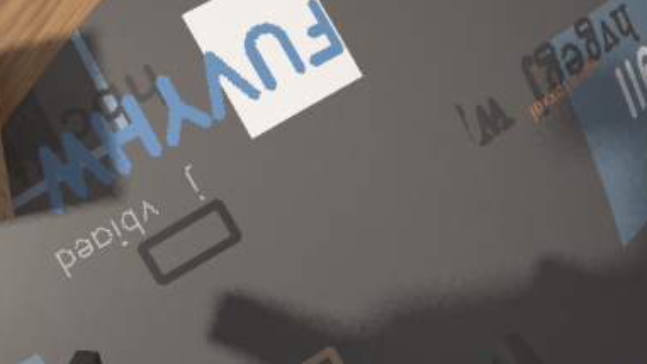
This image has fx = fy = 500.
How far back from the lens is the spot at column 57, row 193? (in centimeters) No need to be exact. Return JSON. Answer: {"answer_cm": 14}
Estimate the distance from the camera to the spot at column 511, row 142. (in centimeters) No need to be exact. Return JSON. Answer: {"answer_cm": 19}
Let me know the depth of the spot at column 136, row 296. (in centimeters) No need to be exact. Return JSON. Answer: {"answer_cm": 15}
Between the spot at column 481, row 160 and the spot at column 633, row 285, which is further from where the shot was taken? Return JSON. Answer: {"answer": "spot at column 633, row 285"}
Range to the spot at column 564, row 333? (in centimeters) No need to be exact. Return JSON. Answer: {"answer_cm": 20}
